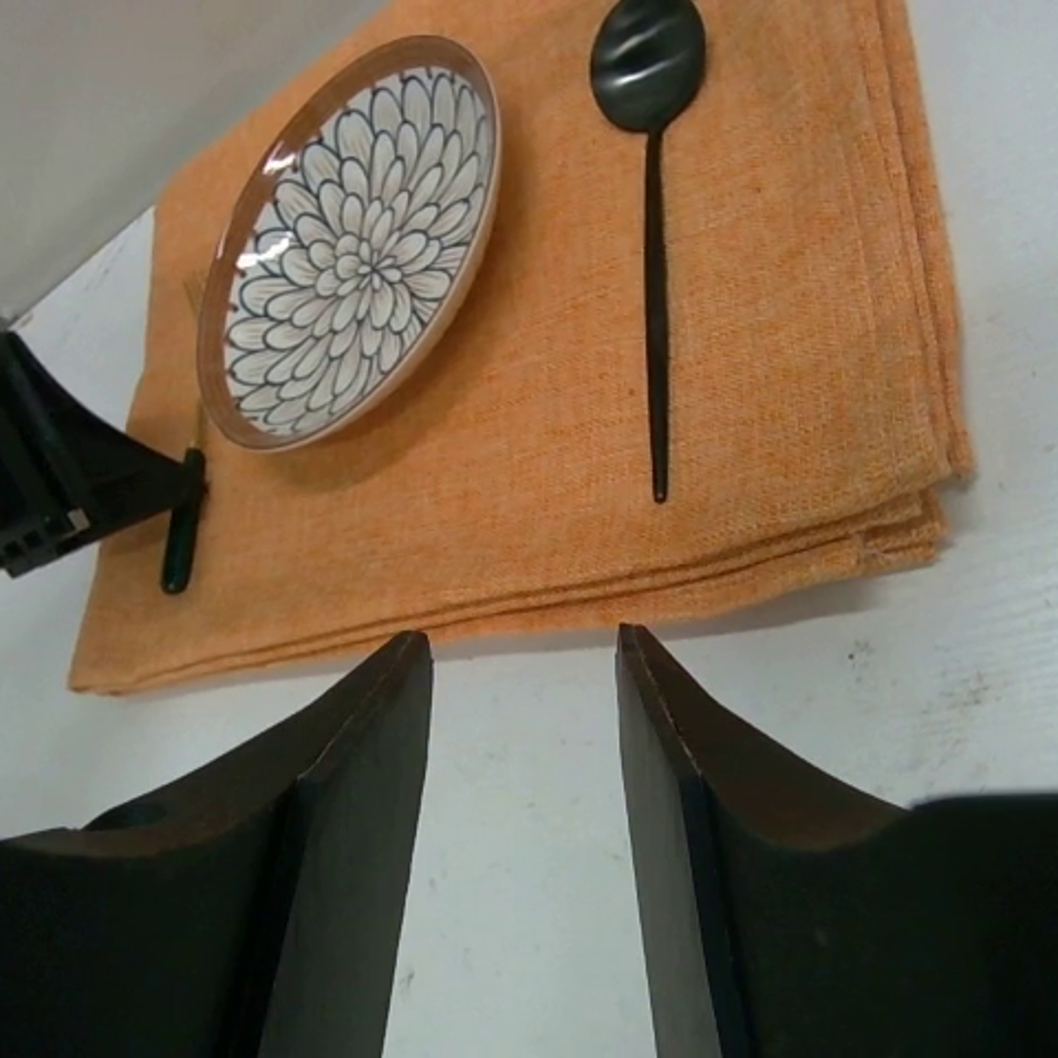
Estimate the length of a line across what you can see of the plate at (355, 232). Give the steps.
Actual size: about 20.0 cm
Edge pixels: (251, 449), (454, 42)
Apparent size = sqrt((454 - 251)^2 + (449 - 42)^2) = 455 px
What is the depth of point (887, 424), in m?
0.23
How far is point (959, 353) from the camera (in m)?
0.25
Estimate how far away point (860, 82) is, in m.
0.27
